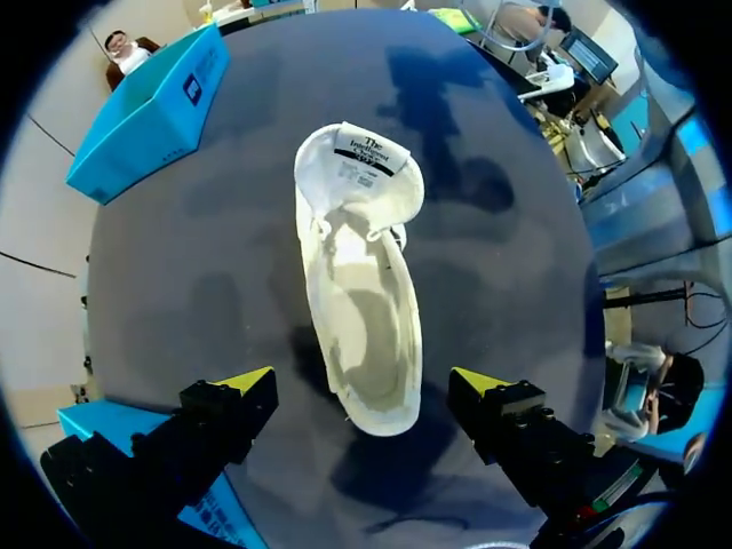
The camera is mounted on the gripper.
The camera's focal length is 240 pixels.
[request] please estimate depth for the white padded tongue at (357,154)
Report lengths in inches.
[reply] 4.6 in
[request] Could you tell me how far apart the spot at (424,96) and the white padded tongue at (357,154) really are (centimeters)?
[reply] 33.4 cm
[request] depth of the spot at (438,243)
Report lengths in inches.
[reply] 10.6 in
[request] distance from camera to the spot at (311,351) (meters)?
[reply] 0.247 m
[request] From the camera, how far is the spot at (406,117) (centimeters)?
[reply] 30.3 cm
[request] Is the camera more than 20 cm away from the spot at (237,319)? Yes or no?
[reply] Yes
